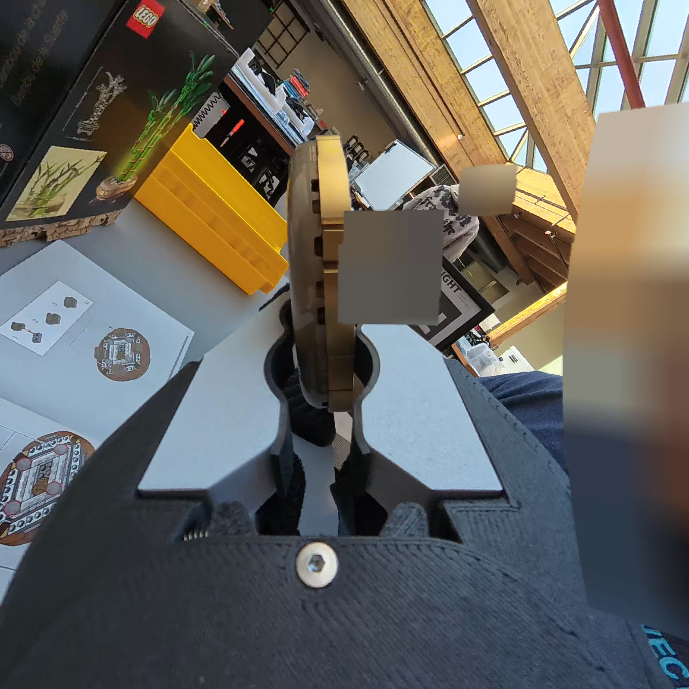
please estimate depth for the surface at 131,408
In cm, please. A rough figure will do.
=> ~32cm
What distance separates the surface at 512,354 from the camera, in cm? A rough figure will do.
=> ~430cm
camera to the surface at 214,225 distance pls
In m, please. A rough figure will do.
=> ~0.55m
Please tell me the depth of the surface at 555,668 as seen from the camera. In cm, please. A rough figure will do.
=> ~4cm
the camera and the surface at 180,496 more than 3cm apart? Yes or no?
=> yes
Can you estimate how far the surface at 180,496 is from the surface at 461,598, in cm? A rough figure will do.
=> ~5cm
